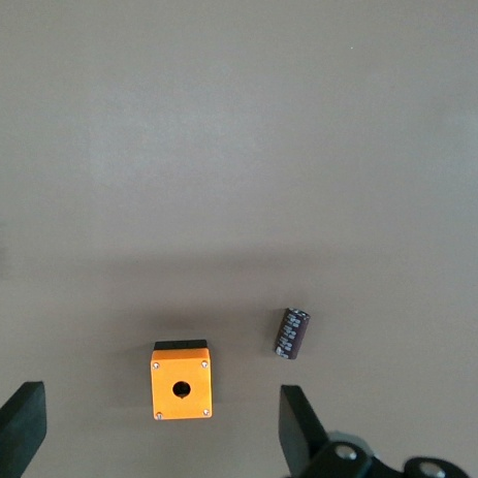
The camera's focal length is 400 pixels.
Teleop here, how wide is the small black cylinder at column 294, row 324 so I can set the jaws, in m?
0.033 meters
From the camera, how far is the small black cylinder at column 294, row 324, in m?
0.521 meters
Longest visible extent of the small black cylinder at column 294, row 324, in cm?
6.7 centimeters
